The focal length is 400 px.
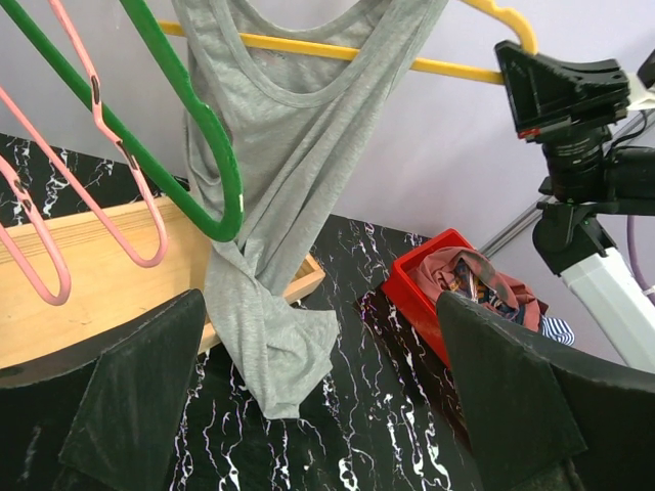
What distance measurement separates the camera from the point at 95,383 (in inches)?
3.00

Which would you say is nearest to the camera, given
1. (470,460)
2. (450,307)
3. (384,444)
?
(450,307)

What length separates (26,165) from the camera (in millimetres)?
600

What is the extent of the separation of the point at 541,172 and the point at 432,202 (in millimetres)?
261

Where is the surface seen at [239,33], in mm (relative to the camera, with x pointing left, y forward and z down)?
(87, 388, -212)

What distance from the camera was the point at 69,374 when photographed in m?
0.071

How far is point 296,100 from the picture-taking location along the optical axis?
1.478ft

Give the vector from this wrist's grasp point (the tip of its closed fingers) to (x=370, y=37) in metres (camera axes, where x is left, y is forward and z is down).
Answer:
(-0.043, 0.239, -0.227)

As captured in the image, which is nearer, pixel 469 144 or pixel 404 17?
pixel 404 17

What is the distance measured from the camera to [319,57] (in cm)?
41.5

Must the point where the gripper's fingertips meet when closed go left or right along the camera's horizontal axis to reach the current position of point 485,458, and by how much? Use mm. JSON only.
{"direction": "right", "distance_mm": 44}

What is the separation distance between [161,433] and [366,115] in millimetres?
386

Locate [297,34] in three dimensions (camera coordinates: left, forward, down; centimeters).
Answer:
(3.2, 39.9, -21.7)

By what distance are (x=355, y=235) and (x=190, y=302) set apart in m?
0.771

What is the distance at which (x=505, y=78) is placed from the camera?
1.300 ft

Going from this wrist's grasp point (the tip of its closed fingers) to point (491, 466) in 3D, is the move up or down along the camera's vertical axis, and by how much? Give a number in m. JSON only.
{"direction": "down", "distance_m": 0.037}

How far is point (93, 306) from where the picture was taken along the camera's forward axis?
514 millimetres

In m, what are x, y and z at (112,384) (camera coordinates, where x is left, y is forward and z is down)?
(0.045, 0.082, 0.028)

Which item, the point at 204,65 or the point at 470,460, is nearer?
the point at 204,65

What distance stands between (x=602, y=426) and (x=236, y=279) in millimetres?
502

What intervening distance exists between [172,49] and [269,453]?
1.582ft

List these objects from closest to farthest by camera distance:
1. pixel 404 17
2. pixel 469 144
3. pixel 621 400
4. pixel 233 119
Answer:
pixel 621 400
pixel 404 17
pixel 233 119
pixel 469 144

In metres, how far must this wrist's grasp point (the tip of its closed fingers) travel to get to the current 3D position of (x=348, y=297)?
0.616

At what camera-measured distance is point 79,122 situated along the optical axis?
62.4 centimetres

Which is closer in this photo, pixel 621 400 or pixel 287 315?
pixel 621 400

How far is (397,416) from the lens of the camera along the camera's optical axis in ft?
2.113

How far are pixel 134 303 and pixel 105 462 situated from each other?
0.514 m
